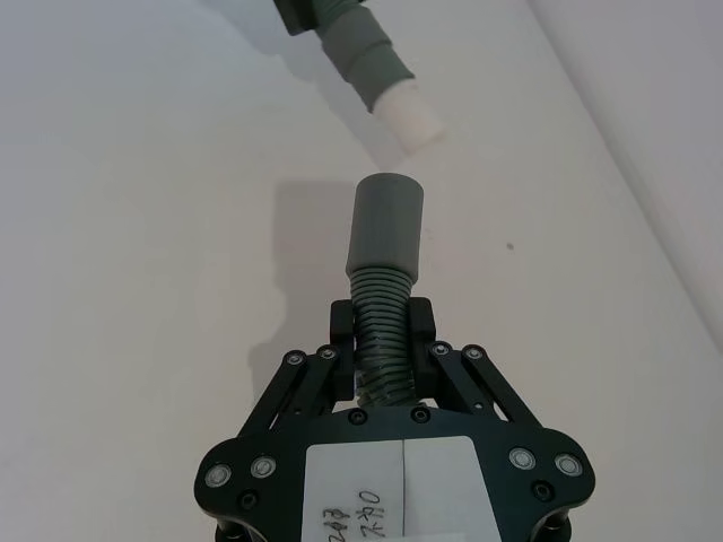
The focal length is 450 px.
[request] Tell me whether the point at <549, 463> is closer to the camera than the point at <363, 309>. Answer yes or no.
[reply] Yes.
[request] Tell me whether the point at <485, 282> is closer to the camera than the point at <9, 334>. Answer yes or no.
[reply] No.
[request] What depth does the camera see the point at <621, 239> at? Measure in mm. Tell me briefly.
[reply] 341 mm.
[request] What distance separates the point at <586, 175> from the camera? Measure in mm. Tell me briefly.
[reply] Roughly 362 mm from the viewpoint.
